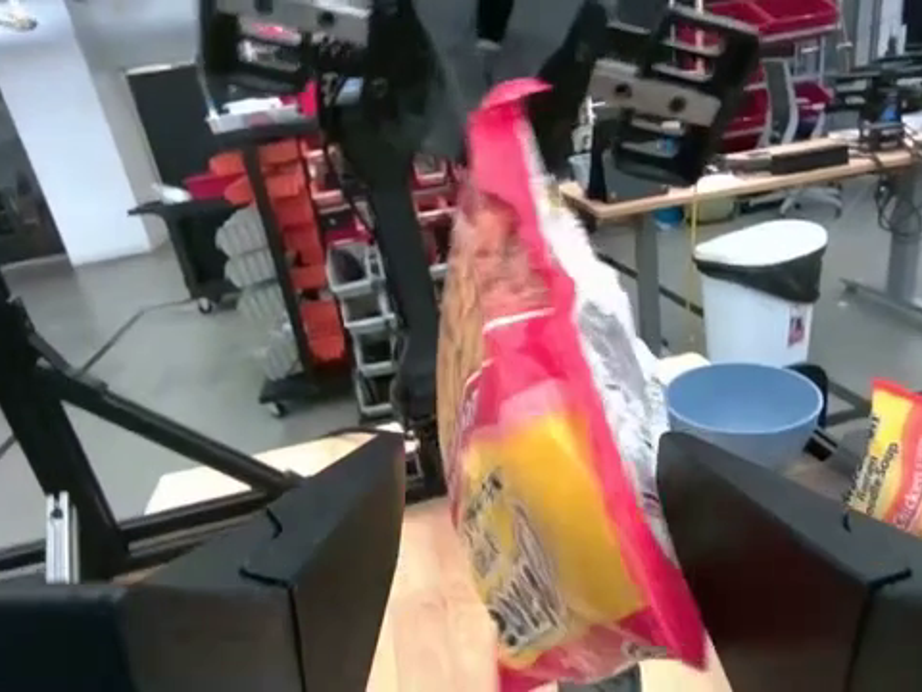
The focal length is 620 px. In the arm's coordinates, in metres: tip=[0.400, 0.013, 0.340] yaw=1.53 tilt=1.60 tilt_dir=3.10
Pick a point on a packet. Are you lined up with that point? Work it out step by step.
Packet: at (542, 462)
Spot straight below the gripper: (529, 456)
Gap right in the picture ≈ 0.001 m
Gap up in the picture ≈ -0.011 m
Picture right, in the arm's axes = (cos(yaw), sin(yaw)) = (cos(1.53), sin(1.53)) = (0.041, 0.999)
Picture up, in the arm's axes = (-sin(yaw), cos(yaw)) = (-0.999, 0.041)
Move = gap right · picture right + gap up · picture up = 0.001 · (0.041, 0.999) + (-0.011) · (-0.999, 0.041) = (0.011, 0.001) m
New position = tip + move = (0.400, 0.013) + (0.011, 0.001) = (0.411, 0.014) m
Distance to move = √(0.011² + 0.001²) = 0.011 m
Lined up (within 0.02 m)? 0.011 < 0.02, so yes
